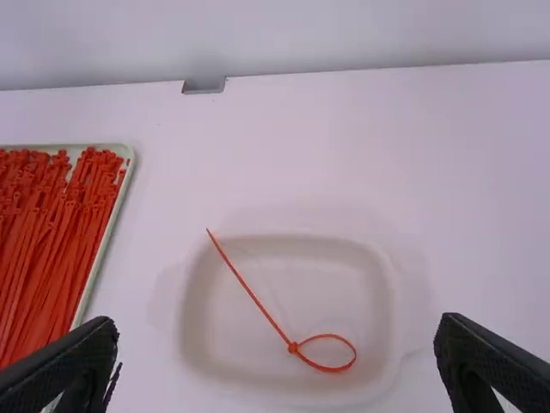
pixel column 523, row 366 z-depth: 6 centimetres.
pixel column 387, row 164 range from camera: 38 centimetres.
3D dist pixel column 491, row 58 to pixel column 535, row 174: 19 centimetres.
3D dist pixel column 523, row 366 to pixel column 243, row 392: 24 centimetres.
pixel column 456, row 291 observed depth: 31 centimetres.
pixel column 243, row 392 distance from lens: 27 centimetres.
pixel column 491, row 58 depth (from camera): 45 centimetres.
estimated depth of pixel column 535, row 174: 35 centimetres.
